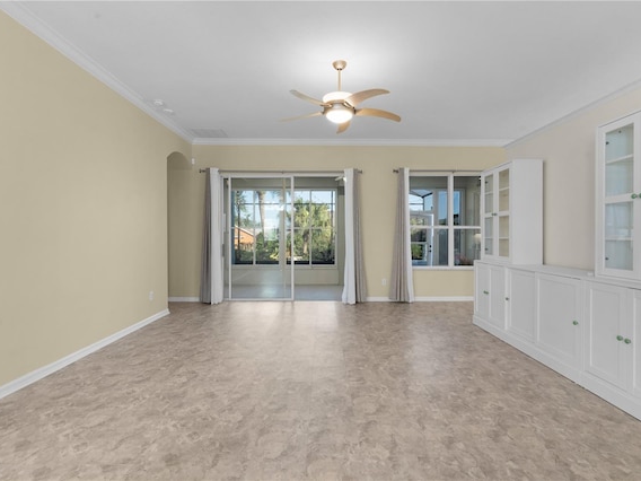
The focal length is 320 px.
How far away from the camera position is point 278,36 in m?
2.86

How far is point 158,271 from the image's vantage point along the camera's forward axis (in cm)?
479

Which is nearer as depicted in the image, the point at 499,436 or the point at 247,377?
the point at 499,436

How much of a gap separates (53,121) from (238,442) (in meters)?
3.13

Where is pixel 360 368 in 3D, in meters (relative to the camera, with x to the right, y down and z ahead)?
(0.38, 1.20, 3.03)

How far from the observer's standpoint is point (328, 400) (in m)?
2.44

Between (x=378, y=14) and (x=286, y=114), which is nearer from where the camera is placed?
(x=378, y=14)

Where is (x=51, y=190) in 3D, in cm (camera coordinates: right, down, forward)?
(-239, -45, 293)

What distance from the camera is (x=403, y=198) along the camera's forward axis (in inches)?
233

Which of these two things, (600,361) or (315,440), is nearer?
(315,440)

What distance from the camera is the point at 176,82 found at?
3.78 metres

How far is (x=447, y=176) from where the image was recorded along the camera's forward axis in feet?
20.1

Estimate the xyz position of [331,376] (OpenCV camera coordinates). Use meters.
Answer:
(0.10, 1.21, 2.86)

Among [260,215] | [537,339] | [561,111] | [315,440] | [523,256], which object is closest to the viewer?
[315,440]

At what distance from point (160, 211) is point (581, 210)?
208 inches

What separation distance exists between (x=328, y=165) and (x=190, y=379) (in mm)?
4297

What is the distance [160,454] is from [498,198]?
429 cm

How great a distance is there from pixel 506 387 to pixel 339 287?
16.0 feet

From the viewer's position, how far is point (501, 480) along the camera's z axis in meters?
1.61

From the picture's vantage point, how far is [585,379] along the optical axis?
2.60 metres

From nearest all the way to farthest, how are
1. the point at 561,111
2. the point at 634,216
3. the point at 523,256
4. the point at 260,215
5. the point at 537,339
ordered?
the point at 634,216
the point at 537,339
the point at 523,256
the point at 561,111
the point at 260,215

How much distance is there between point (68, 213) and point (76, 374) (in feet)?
4.82

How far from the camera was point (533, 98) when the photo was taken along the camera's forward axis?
410cm
